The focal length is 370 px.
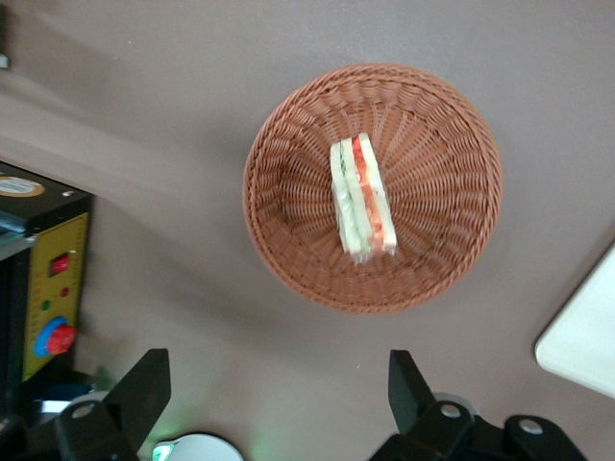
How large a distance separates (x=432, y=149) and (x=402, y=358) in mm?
357

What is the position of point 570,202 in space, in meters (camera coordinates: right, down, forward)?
(0.322, -0.041, 0.458)

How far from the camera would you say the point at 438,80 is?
37.7 cm

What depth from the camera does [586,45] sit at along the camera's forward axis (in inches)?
15.75

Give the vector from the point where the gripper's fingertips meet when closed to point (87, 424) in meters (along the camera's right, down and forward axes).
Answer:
(-0.047, -0.002, -0.065)

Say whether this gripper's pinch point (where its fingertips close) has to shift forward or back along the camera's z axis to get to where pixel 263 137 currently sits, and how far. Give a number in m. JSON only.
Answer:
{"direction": "forward", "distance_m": 0.250}

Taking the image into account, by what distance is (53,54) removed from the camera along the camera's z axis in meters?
0.460

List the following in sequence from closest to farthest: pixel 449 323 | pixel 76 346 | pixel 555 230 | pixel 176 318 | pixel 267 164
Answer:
1. pixel 267 164
2. pixel 555 230
3. pixel 449 323
4. pixel 176 318
5. pixel 76 346

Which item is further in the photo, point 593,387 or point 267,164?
point 593,387

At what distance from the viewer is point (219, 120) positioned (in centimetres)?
46.7

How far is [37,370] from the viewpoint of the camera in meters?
0.528

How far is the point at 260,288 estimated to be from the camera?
545 mm

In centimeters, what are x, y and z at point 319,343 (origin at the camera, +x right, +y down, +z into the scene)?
(1.4, 16.4, 56.7)

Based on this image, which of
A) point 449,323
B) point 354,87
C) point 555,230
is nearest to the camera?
point 354,87

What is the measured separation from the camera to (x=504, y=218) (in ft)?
1.554

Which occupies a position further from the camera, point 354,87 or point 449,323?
point 449,323

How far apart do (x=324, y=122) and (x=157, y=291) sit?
35.4 cm

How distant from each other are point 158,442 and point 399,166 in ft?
2.106

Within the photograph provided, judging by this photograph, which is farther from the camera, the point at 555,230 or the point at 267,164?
the point at 555,230

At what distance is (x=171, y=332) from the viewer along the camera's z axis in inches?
23.16

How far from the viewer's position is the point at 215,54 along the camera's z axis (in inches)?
17.35

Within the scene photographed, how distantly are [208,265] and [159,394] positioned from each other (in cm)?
41.2

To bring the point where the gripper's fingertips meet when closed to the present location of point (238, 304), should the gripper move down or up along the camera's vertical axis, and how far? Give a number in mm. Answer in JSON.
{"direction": "down", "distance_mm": 51}

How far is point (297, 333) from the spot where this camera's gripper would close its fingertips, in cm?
41.4

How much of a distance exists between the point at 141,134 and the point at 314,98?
23.9 centimetres

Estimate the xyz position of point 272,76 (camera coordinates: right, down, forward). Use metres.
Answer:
(-0.045, -0.190, 0.443)

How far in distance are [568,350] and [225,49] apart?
60.8cm
